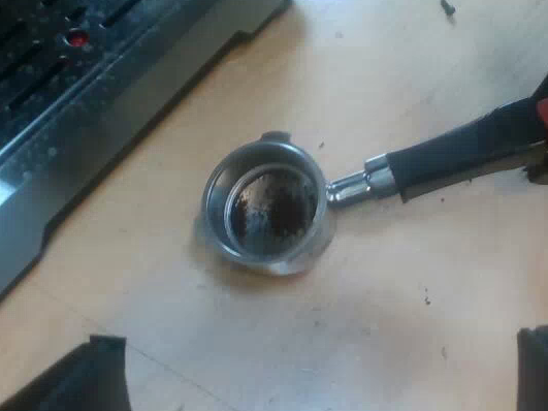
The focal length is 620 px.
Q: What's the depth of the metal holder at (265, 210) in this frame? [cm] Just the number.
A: 31.7
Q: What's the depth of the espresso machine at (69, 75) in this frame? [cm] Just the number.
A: 29.6
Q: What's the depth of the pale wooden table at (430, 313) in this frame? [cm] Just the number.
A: 30.5
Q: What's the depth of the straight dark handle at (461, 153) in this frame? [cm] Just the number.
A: 28.4
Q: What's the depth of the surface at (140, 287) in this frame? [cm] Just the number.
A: 30.1
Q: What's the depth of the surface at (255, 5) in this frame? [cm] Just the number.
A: 36.2
